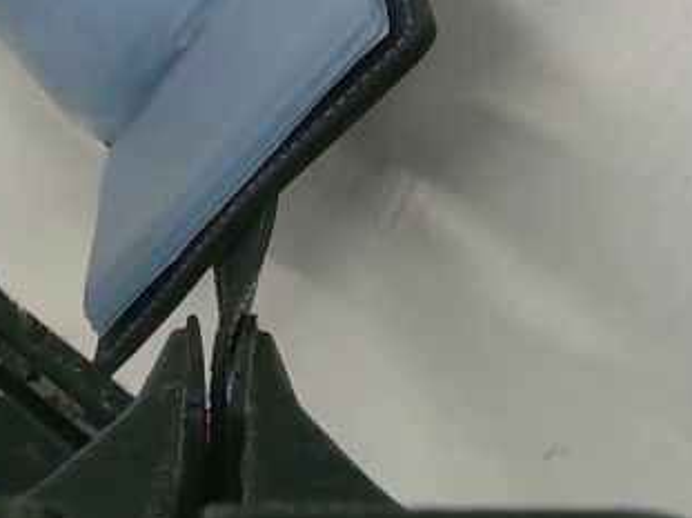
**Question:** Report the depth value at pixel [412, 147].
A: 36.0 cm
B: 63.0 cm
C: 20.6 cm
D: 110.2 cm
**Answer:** C

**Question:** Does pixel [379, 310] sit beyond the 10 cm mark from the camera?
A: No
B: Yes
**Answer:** B

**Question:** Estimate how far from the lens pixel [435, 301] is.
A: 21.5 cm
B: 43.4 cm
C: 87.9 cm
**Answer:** A

